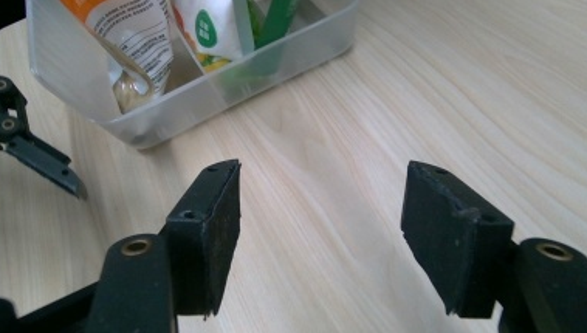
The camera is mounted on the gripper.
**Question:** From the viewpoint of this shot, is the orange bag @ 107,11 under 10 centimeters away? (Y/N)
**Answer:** N

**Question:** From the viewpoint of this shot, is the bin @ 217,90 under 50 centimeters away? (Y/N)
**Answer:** Y

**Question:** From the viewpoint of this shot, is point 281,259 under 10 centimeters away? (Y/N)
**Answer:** N

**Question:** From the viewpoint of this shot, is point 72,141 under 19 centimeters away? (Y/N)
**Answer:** N

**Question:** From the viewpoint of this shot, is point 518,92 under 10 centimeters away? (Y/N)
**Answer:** N

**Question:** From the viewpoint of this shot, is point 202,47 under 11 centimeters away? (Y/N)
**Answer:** N

